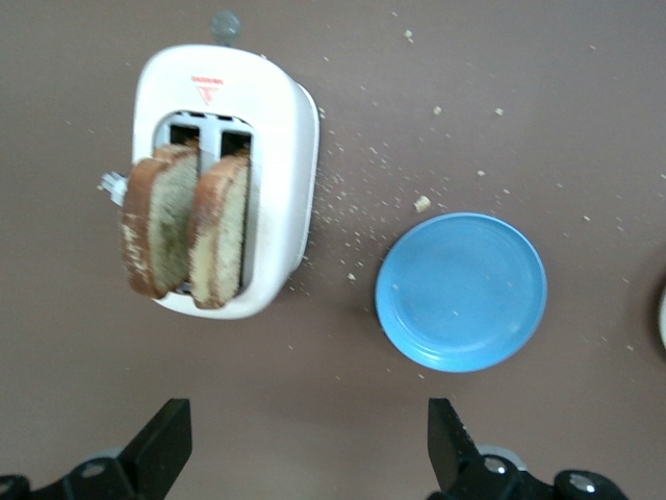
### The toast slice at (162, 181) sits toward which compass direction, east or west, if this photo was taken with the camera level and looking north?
west

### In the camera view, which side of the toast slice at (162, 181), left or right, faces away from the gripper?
left

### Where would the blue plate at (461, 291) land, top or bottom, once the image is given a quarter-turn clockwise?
bottom

